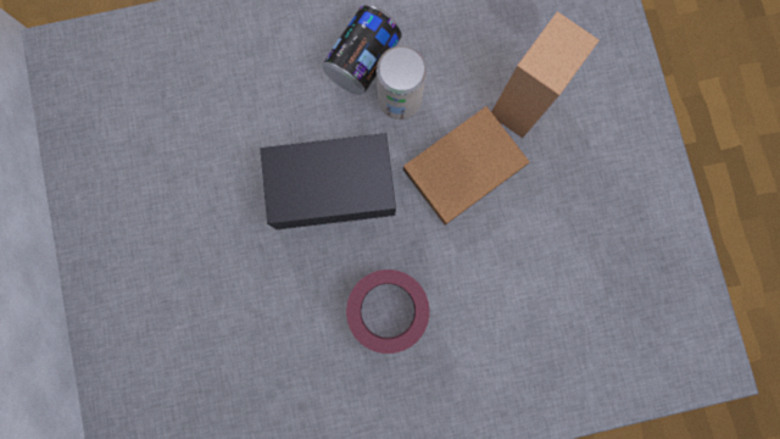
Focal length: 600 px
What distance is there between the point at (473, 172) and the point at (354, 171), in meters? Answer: 0.175 m
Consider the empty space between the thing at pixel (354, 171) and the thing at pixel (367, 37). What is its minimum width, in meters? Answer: 0.073 m
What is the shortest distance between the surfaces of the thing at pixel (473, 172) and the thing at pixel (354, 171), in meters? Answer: 0.019 m
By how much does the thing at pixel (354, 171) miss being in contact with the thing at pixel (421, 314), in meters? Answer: 0.079 m
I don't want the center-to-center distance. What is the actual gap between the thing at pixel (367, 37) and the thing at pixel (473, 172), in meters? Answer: 0.120 m
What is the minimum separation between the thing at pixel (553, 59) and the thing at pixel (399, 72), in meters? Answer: 0.104 m
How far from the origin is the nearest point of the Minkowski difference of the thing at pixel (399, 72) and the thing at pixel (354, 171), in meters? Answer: 0.042 m
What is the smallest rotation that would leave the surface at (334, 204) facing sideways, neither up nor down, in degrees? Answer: 90°
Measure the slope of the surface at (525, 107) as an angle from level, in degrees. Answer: 90°
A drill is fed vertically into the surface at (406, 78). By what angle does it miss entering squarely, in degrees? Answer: 0°
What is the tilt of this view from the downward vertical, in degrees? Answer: 8°
